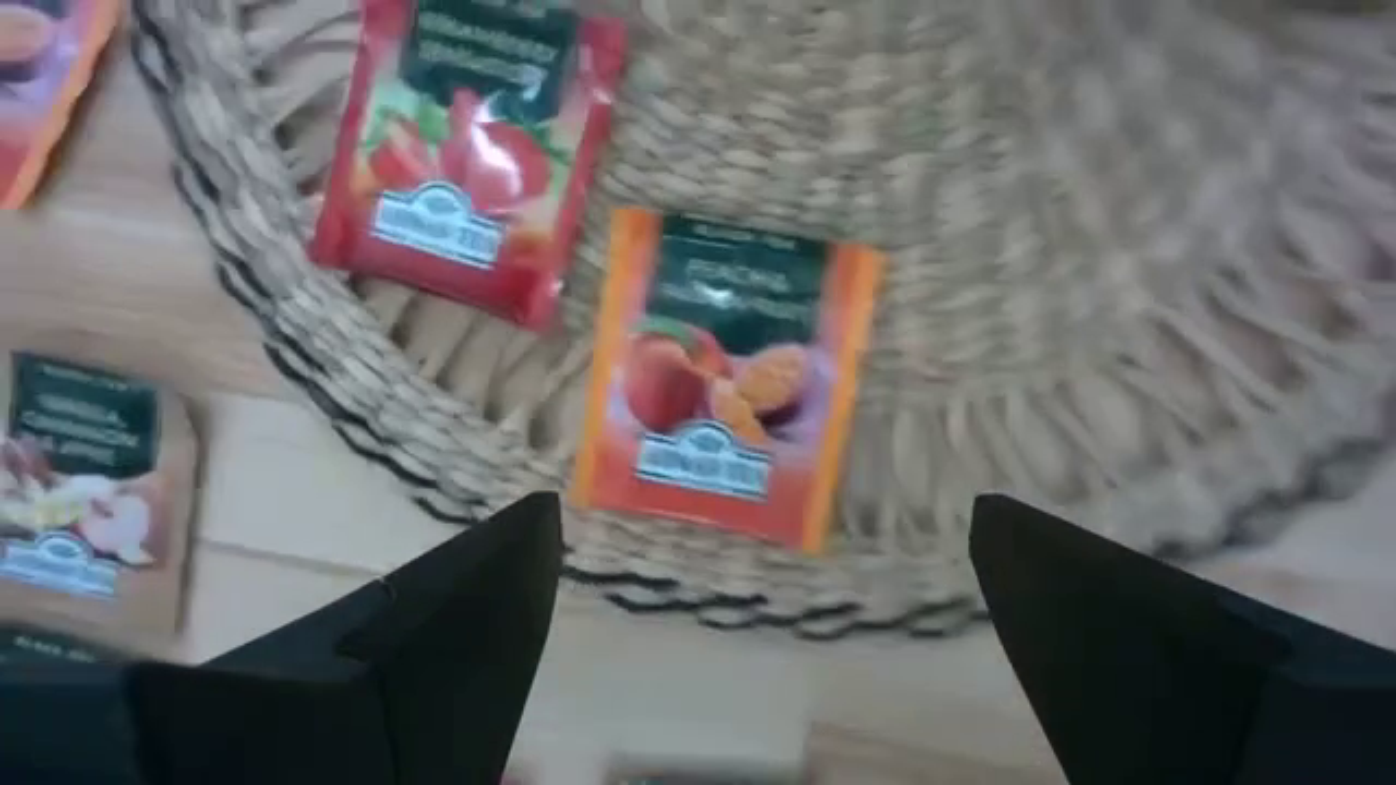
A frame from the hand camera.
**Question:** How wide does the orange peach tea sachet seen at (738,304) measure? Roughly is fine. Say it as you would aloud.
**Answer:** six centimetres

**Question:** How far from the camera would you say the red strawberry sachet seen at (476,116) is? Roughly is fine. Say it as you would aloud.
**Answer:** seventeen centimetres

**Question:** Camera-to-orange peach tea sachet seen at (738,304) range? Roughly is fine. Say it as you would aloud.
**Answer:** seventeen centimetres

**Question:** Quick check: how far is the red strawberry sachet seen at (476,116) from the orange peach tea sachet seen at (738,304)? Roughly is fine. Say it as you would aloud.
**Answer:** eight centimetres

